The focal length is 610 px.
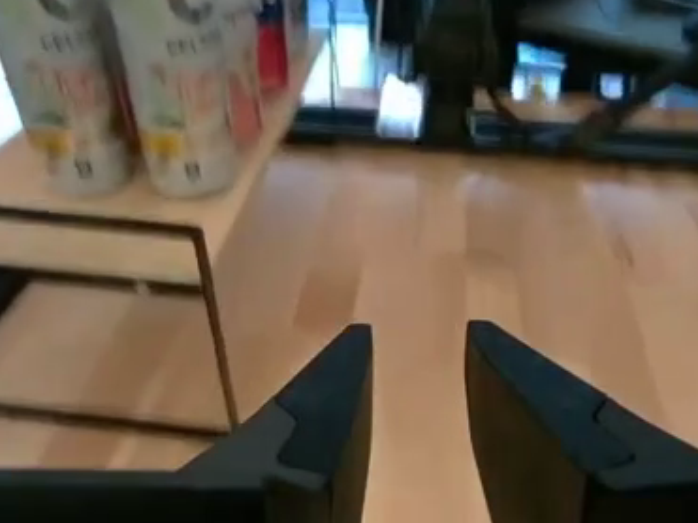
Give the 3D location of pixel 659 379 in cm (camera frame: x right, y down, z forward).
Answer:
(23.4, 8.8, 45.7)

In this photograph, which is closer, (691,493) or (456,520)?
(691,493)

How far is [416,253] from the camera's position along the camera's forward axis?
0.571 meters

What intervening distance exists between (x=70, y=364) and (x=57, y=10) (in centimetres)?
26.8

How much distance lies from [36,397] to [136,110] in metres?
0.233

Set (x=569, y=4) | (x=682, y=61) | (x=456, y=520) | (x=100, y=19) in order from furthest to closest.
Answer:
(x=569, y=4) > (x=682, y=61) > (x=456, y=520) > (x=100, y=19)

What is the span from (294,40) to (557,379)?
1.667 ft

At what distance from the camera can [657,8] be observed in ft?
3.031

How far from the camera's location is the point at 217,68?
0.340m

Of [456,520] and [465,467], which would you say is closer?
[456,520]

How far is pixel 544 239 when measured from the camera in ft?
1.926

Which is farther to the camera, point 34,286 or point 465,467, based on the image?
point 34,286

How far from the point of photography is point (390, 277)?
1.788 ft

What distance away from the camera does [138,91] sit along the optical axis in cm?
33.6

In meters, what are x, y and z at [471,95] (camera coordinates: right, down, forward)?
(0.138, -0.188, 0.679)

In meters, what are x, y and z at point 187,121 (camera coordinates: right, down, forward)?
(-0.092, -0.080, 0.344)

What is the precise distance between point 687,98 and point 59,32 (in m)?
0.814

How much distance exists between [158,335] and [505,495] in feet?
1.454

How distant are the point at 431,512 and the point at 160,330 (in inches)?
10.01

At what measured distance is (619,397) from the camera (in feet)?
1.459

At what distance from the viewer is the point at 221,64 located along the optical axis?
1.129ft

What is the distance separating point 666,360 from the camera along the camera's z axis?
47.2 cm

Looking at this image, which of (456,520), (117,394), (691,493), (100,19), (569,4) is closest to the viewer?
(691,493)
